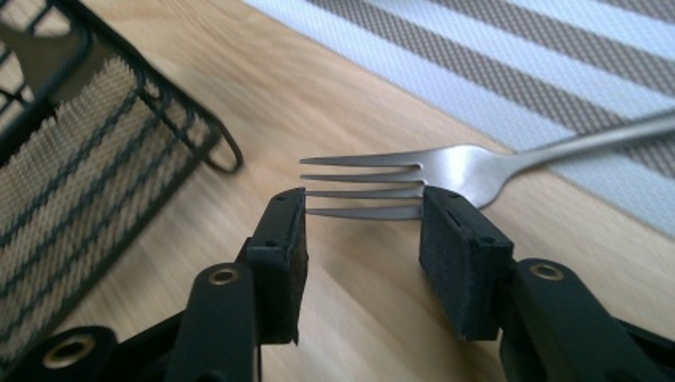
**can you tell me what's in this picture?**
a black gripper is reaching toward a metal fork on a wooden surface, with a striped mat and a dark wire basket nearby.

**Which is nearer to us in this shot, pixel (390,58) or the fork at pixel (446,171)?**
The fork at pixel (446,171).

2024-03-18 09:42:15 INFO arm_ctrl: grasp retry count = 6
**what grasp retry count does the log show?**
the log shows a grasp retry count of 6.

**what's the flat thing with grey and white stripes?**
it looks like a woven placemat.

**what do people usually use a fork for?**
picking up and eating food

